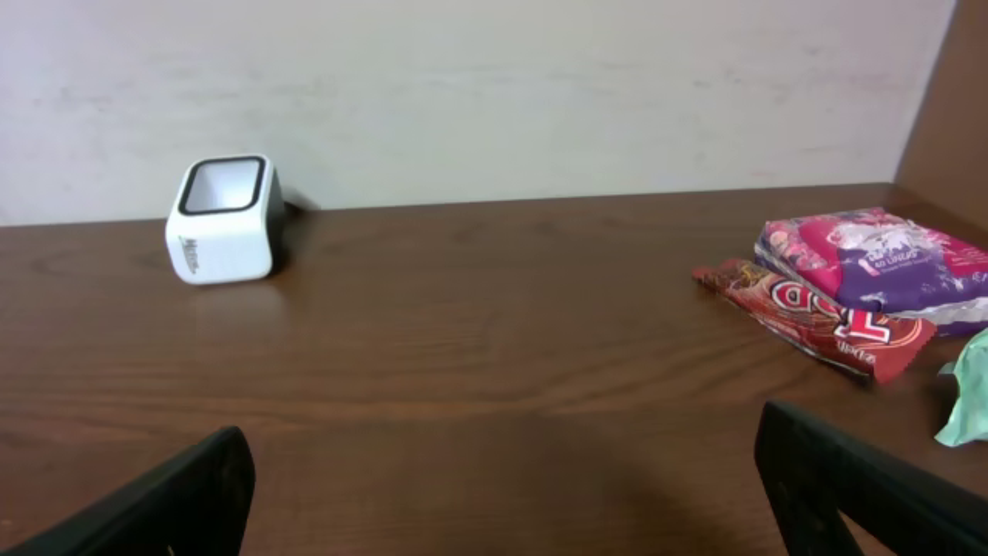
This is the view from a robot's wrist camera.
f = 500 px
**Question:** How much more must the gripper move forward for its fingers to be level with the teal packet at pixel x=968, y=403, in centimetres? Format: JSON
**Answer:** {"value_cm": 15.8}

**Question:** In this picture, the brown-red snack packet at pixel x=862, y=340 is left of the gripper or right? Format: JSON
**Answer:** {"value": "right"}

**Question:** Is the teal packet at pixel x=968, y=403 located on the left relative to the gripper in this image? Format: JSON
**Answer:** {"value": false}

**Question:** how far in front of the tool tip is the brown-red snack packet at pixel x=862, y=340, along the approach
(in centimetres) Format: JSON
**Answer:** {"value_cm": 19.8}

